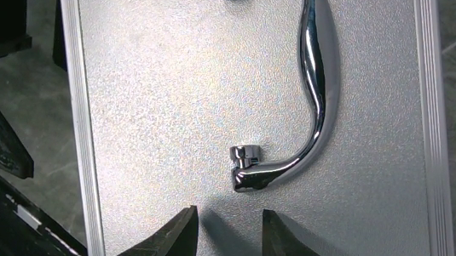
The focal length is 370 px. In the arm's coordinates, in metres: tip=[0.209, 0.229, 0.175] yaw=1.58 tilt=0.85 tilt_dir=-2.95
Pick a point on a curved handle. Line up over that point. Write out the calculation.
Curved handle: at (256, 174)
Spot straight below the gripper: (233, 213)
Gap right in the picture: about 0.011 m
Gap up in the picture: about 0.017 m
Picture right, in the arm's axes = (cos(yaw), sin(yaw)) = (cos(1.58), sin(1.58)) = (-0.009, 1.000)
Picture up, in the arm's axes = (-sin(yaw), cos(yaw)) = (-1.000, -0.009)
Move = gap right * picture right + gap up * picture up = 0.011 * (-0.009, 1.000) + 0.017 * (-1.000, -0.009) = (-0.017, 0.011) m
New position = tip + move = (0.209, 0.229) + (-0.017, 0.011) = (0.192, 0.240) m
Length of the move = sqrt((-0.017)^2 + 0.011^2) = 0.02025 m
Lined up already (within 0.02 m)? 0.02025 >= 0.02, so no
